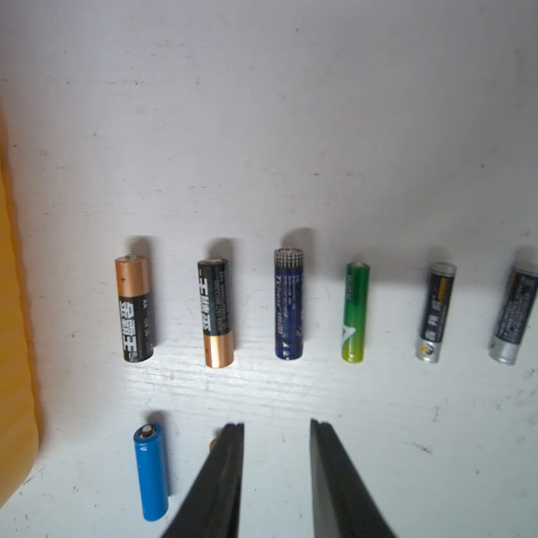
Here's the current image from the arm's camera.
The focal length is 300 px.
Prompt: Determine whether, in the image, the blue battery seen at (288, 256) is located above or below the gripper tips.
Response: The blue battery seen at (288, 256) appears above the gripper tips in the image.

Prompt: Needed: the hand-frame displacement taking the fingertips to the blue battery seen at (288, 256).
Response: 0.006m right, 0.034m up and 0.054m forward, relative to the hand.

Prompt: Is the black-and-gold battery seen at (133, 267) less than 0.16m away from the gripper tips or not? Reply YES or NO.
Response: YES.

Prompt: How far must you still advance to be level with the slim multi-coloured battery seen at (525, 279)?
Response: 0.047m in the pointing direction.

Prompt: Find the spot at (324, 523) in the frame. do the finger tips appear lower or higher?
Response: The finger tips are higher in the frame.

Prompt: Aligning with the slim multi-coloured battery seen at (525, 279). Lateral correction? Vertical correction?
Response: Move the gripper 0.103m right and 0.028m up.

